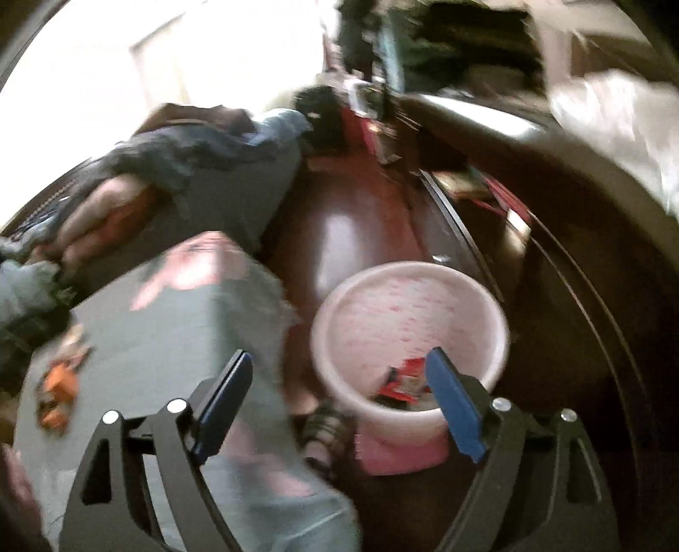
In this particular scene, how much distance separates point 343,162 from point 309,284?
158.5 centimetres

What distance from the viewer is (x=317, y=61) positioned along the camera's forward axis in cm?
206.0

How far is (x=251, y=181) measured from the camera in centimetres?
99.8

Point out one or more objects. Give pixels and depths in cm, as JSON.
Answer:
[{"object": "red wrapper", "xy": [403, 378], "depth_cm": 44.5}, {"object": "checked slipper", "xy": [327, 429], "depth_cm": 52.2}]

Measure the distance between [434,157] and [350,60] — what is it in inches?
39.17

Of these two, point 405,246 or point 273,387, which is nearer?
point 273,387

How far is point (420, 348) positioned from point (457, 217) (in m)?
0.31

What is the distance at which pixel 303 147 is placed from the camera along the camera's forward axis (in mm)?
1832

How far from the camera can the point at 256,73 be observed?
2111mm

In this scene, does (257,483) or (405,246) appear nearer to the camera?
(257,483)

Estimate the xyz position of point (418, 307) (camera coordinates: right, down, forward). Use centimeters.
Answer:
(12.4, 4.0, 40.1)

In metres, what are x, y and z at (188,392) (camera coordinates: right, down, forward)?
(-0.122, 0.088, 0.169)

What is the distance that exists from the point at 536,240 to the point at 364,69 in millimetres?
1555

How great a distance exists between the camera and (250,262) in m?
0.43

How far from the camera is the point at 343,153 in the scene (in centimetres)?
247.2

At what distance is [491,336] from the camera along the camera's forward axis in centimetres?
26.3

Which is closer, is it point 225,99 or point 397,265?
point 397,265

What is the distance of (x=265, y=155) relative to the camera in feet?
3.62
